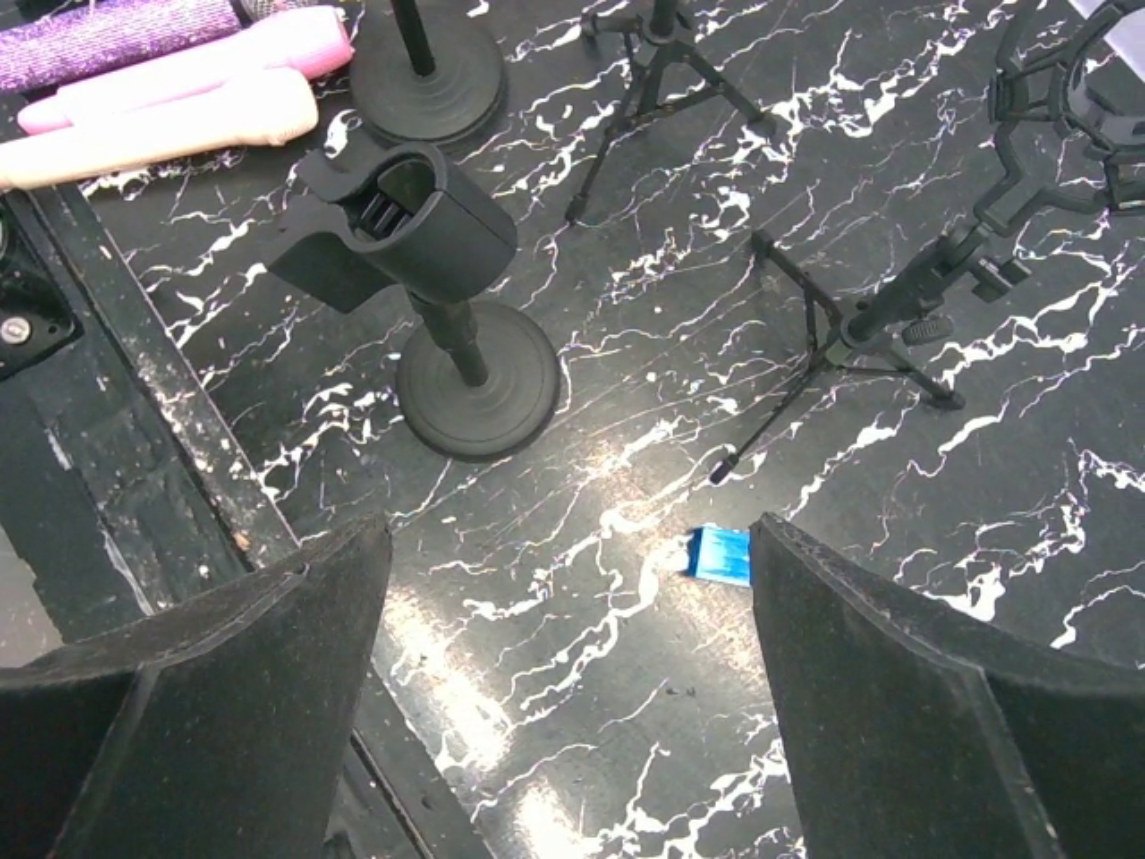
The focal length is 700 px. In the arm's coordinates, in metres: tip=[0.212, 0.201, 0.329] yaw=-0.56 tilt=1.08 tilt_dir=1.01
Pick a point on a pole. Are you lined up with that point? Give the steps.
Pole: pixel (412, 40)
Spot straight below the gripper: (565, 572)
Error right in the picture ~ -0.104 m
Error up in the picture ~ 0.345 m
Picture right, in the arm's axes = (cos(yaw), sin(yaw)) = (cos(-0.56), sin(-0.56)) = (0.847, -0.531)
Picture up, in the arm's axes = (-sin(yaw), cos(yaw)) = (0.531, 0.847)
Move = error right * picture right + error up * picture up = -0.104 * (0.847, -0.531) + 0.345 * (0.531, 0.847) = (0.095, 0.347) m
Target = tip + move = (0.212, 0.201) + (0.095, 0.347) = (0.307, 0.548) m
Length of the move = sqrt(0.095**2 + 0.347**2) = 0.360 m
Lined up (within 0.02 m)? 0.360 >= 0.02, so no
